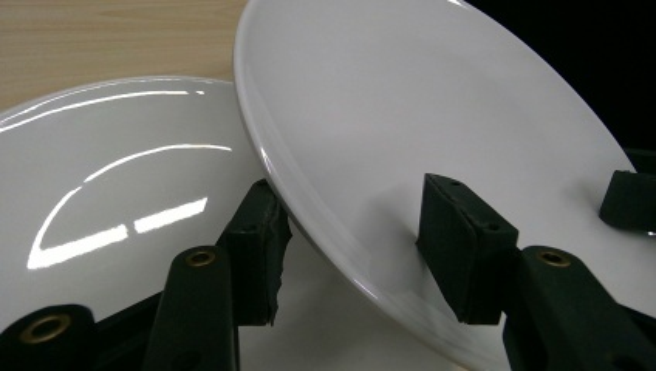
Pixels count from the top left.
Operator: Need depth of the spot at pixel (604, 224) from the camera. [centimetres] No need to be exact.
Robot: 15 centimetres.
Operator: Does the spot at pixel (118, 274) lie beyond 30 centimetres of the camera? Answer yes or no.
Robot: No.
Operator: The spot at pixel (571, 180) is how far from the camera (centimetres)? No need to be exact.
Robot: 17 centimetres.
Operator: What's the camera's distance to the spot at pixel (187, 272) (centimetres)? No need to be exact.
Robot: 6 centimetres.
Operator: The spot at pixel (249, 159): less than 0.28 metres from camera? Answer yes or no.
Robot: Yes.
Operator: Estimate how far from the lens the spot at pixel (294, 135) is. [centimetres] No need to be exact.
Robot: 10 centimetres.
